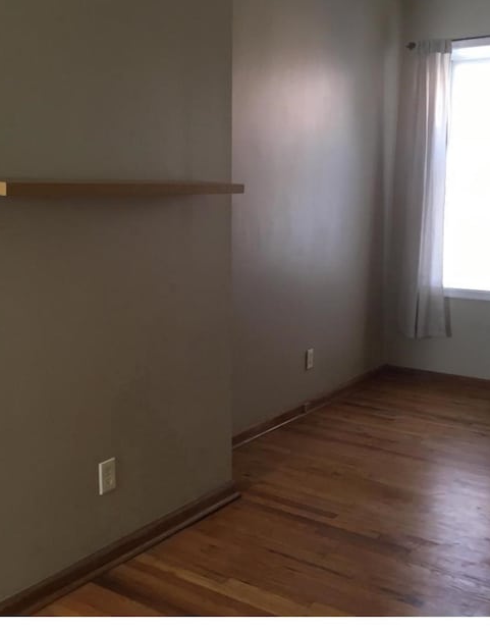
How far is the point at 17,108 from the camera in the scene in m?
2.23

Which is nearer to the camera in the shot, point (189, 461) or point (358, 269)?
point (189, 461)

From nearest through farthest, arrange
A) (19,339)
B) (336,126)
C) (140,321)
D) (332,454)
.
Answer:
(19,339)
(140,321)
(332,454)
(336,126)

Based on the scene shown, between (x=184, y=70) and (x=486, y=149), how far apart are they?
110 inches

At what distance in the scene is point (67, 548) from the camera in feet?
8.39

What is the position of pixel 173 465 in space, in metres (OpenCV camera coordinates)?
(-0.27, 0.56, 3.00)

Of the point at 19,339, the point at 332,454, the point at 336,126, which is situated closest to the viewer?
the point at 19,339

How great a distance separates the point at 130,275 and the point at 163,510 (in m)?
0.90

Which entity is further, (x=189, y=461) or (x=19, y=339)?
(x=189, y=461)

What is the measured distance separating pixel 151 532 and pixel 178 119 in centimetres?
150

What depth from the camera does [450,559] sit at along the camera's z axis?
9.32 ft

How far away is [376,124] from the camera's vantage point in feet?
16.5

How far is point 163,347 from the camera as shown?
2.89 metres

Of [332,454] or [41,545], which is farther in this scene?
[332,454]

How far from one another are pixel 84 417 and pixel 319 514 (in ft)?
3.65

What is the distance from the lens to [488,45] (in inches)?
191

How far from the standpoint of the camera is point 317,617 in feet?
7.98

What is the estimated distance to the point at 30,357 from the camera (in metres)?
2.35

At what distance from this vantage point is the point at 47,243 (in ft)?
7.76

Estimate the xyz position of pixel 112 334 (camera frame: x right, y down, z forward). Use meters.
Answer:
(-0.44, 0.06, 2.65)

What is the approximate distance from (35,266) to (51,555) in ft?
2.98

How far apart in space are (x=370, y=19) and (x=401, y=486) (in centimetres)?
284

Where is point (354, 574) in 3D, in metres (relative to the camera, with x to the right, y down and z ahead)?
(0.36, 0.86, 2.71)
